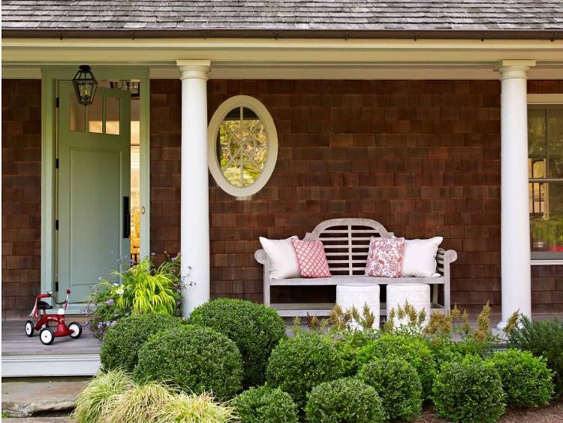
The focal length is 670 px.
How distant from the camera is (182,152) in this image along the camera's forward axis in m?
5.97

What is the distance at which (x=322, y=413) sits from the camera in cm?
404

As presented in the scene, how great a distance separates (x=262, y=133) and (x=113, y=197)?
5.92 ft

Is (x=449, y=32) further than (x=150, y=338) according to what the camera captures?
Yes

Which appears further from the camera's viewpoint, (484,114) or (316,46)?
(484,114)

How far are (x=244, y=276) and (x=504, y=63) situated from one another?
136 inches

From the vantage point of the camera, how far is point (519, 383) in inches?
183

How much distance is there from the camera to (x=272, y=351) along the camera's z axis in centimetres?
461

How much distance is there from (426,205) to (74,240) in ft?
12.7

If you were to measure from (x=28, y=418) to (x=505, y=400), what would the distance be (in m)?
3.41

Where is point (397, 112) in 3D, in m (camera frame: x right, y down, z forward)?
(1.30, -1.11, 7.46)

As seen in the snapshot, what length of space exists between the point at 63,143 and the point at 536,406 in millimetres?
5192

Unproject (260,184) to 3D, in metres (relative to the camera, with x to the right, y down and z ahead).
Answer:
(-0.23, -0.30, 7.37)

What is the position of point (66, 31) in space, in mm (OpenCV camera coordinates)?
(-1762, -1470, 5453)

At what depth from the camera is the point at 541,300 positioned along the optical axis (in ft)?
24.6

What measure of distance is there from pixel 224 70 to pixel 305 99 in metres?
0.97

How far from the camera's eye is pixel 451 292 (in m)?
7.46

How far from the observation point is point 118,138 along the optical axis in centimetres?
747

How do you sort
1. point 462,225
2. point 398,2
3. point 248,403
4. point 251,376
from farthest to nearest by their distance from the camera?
point 462,225
point 398,2
point 251,376
point 248,403

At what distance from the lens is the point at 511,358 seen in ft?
15.7

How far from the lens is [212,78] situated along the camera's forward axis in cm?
734

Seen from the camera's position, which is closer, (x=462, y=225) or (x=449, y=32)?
(x=449, y=32)

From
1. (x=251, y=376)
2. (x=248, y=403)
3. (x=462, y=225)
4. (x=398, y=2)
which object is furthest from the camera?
(x=462, y=225)
